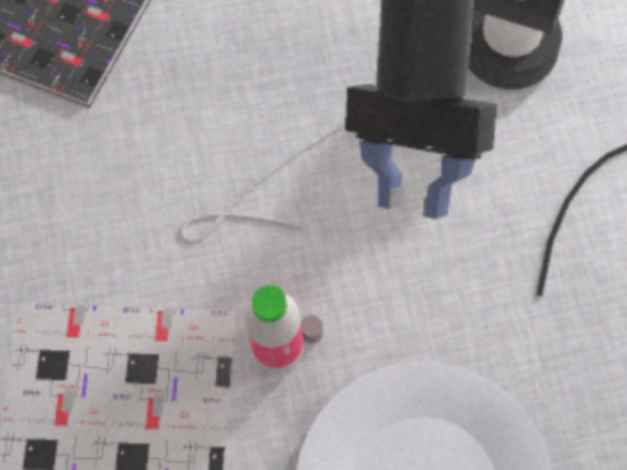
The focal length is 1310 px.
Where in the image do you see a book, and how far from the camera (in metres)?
(29,11), 1.384 metres

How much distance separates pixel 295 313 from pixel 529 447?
24.5 centimetres

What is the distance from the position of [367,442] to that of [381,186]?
1.051 ft

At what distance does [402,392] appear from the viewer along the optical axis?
47.85 inches

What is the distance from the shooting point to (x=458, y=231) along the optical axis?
1286 millimetres

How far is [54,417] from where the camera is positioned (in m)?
1.229

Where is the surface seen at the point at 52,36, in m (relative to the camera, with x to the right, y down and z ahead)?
(-0.275, -0.209, 1.371)

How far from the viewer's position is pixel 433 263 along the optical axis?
1.274 meters

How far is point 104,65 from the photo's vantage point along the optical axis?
135.6 cm

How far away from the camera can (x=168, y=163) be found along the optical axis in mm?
1325

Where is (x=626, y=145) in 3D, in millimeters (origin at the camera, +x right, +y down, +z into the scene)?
(313, -89, 1308)

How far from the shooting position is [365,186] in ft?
4.290

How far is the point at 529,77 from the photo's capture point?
1.320 metres
